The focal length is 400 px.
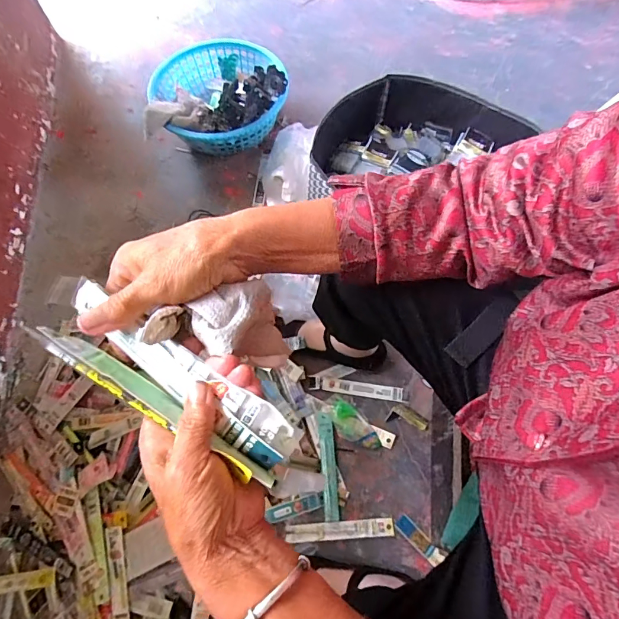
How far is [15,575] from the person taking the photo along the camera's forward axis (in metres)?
0.67

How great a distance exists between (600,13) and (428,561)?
161.4 centimetres

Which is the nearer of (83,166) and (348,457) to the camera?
(348,457)

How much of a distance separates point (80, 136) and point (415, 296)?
1.11 m

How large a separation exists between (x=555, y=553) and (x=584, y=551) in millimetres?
27

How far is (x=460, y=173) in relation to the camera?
303mm

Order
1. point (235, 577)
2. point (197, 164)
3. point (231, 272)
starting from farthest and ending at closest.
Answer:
point (197, 164) > point (231, 272) > point (235, 577)

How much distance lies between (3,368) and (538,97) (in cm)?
144.1

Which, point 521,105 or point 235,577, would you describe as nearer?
point 235,577

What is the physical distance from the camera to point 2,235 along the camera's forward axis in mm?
863

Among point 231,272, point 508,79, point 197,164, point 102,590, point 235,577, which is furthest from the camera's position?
point 508,79

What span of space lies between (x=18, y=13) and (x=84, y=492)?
117.7 centimetres

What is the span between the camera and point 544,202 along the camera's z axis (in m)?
0.24

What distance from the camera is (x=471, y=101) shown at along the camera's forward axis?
31.85 inches

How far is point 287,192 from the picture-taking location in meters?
0.91

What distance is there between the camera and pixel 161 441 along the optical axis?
0.25m

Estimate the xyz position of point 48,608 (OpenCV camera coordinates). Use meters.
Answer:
(-0.425, 0.487, 0.651)

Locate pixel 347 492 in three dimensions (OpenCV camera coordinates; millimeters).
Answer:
(65, 315, 686)

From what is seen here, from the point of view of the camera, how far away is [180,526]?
23.0cm

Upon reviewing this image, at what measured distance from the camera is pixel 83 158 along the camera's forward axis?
1057 mm

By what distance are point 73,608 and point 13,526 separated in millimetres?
188

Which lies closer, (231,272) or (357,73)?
(231,272)

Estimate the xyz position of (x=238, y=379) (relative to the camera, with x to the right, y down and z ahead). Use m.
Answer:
(-0.045, 0.044, 0.250)
